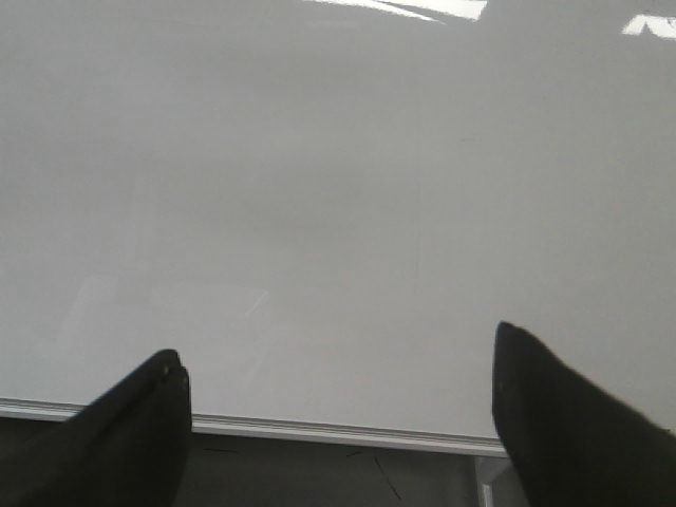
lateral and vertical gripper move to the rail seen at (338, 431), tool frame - Left by 2 millimetres, then down by 232 millimetres.
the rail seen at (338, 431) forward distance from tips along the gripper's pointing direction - 257 millimetres.
